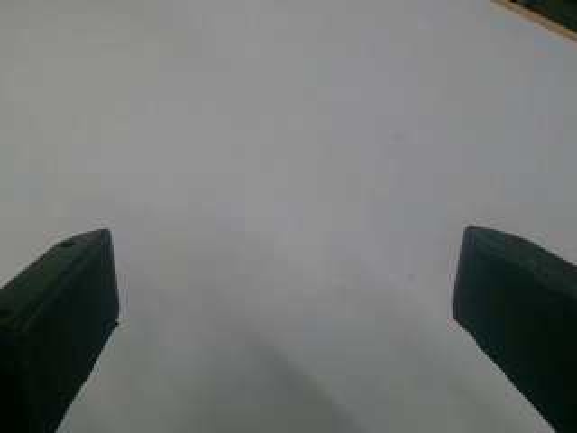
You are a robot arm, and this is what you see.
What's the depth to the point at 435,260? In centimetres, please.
approximately 17.5 centimetres
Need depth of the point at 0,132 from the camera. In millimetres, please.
approximately 158 millimetres
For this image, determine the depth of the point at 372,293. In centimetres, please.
approximately 15.7 centimetres
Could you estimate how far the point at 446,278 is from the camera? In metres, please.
approximately 0.171 metres
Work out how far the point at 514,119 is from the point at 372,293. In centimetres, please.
approximately 17.7 centimetres
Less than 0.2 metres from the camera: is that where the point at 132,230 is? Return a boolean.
true
